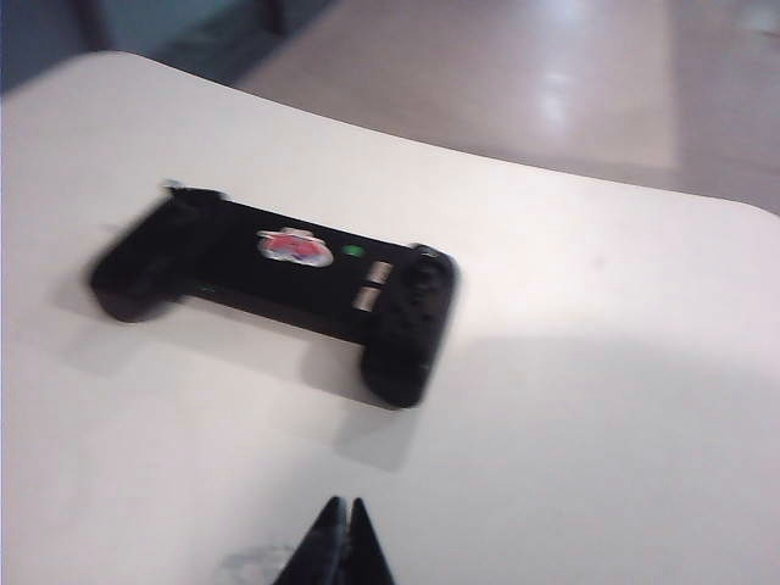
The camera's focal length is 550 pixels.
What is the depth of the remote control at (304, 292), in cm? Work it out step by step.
True span ≈ 21.3 cm
Opposite edges: (123, 236), (442, 335)
Span in the image = √((442 - 123)² + (335 - 236)²) = 334 px
Distance from the camera = focal length × true span / span in the image = 550 × 21.3 / 334 = 35.1 cm
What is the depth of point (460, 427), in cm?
32.1
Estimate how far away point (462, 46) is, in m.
2.521
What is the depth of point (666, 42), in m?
2.705
